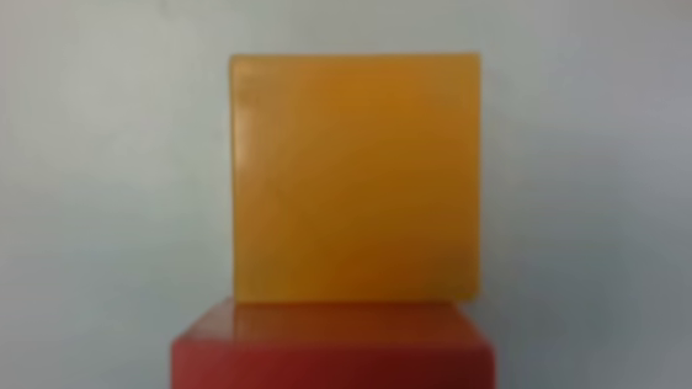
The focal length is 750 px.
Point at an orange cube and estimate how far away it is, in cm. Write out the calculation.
Pixel: (356, 148)
Opposite edges: (234, 179), (477, 177)
Span in pixels = √((477 − 234)² + (179 − 177)²) = 243 px
Actual span ≈ 3.9 cm
Distance from the camera = focal length × actual span ÷ span in pixels = 750 × 3.9 ÷ 243 = 12.0 cm
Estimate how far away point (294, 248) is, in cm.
11.9
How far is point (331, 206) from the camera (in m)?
0.12
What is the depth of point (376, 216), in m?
0.12
